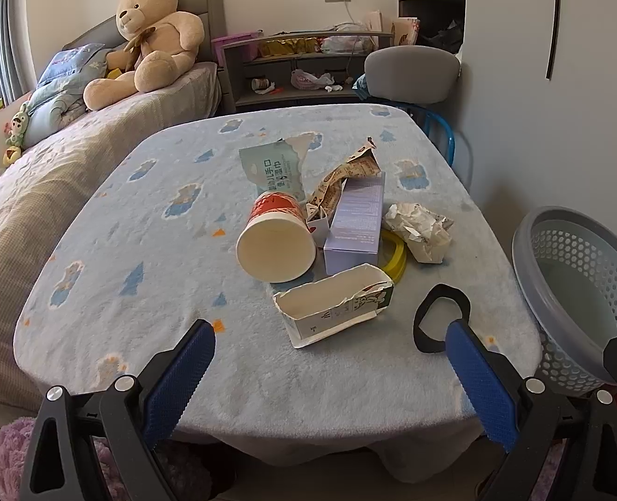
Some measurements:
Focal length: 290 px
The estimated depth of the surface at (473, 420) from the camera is 0.17 m.
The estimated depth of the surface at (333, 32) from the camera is 1.05 m.
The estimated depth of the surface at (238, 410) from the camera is 0.19 m.
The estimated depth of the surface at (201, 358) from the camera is 0.10 m.
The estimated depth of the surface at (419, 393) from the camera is 0.19 m.
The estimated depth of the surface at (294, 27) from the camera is 1.46 m.
